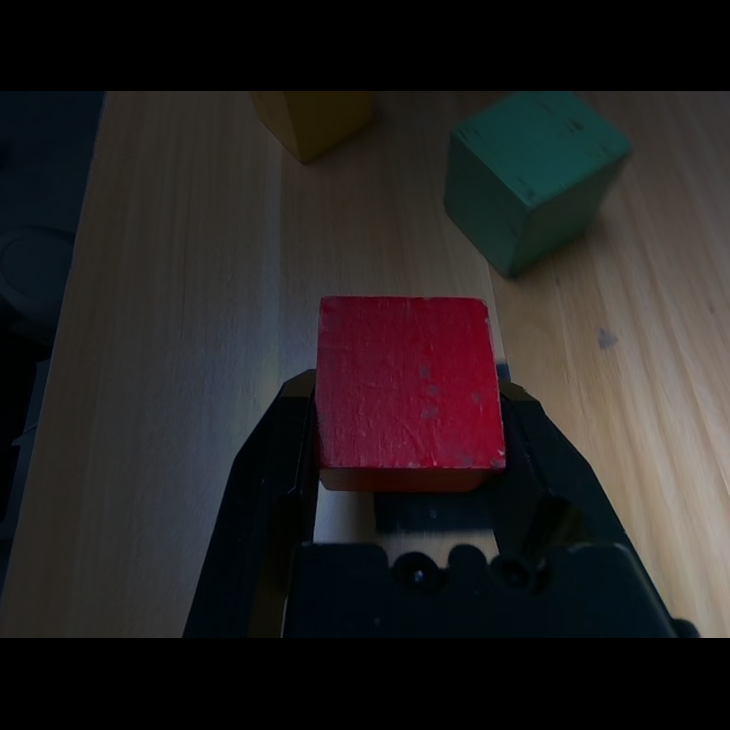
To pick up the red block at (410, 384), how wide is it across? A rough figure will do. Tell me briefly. Roughly 44 millimetres.
